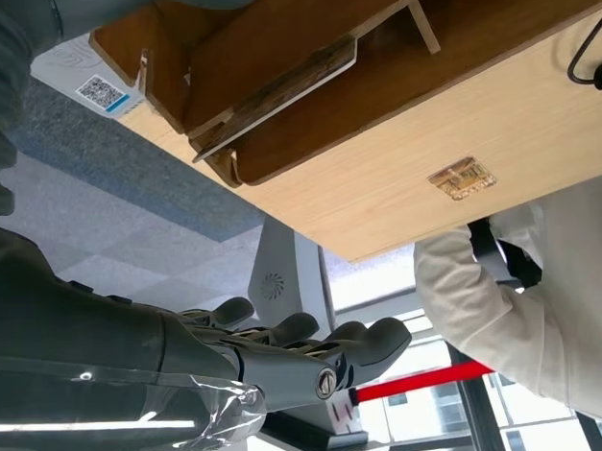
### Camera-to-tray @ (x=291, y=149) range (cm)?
18 cm

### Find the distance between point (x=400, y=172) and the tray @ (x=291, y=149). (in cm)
30 cm

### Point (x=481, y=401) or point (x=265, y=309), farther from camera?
Point (x=481, y=401)

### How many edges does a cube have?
Twelve

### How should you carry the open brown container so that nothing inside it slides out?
Level and steady

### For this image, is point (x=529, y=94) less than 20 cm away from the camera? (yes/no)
No

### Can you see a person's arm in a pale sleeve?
Yes, an arm in a pale sleeve is visible at the right.

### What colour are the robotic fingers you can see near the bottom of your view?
The robotic fingers are dark grey or black.

